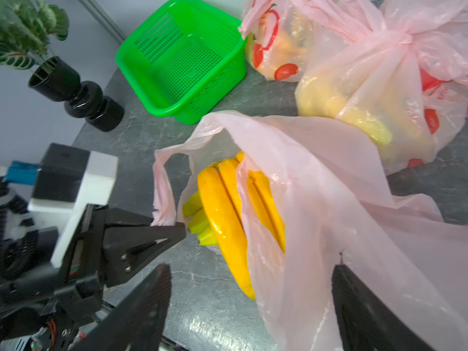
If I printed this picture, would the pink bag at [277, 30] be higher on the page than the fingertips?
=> Yes.
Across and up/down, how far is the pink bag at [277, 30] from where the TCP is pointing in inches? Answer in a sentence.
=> Adjust 2in to the right and 4in up.
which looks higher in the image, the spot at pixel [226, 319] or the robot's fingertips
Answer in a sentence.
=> In the image, the robot's fingertips appear higher than the spot at pixel [226, 319].
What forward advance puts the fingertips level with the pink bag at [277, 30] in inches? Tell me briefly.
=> About 15in along the axis.
